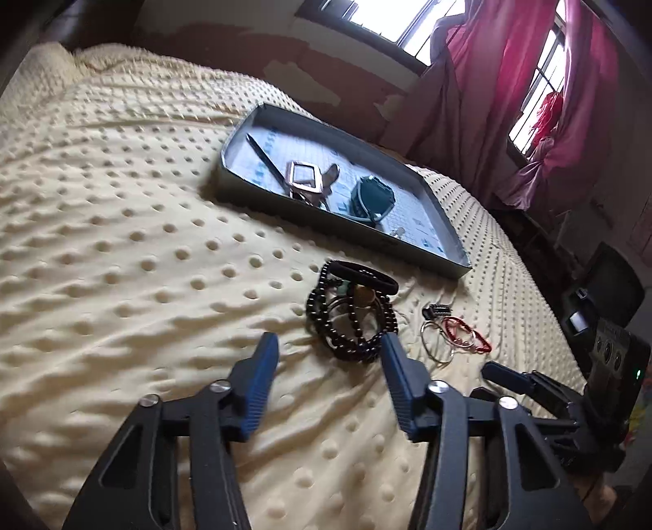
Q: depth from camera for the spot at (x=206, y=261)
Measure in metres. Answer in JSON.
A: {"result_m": 0.134}
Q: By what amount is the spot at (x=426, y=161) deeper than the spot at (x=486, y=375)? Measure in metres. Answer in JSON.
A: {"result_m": 0.863}
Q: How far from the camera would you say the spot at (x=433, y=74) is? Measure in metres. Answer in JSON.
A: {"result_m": 0.788}
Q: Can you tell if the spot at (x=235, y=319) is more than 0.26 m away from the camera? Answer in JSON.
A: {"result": false}
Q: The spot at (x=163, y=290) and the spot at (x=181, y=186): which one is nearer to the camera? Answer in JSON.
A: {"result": "spot at (x=163, y=290)"}
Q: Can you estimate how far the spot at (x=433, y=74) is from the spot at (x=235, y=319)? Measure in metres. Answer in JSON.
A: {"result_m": 1.263}
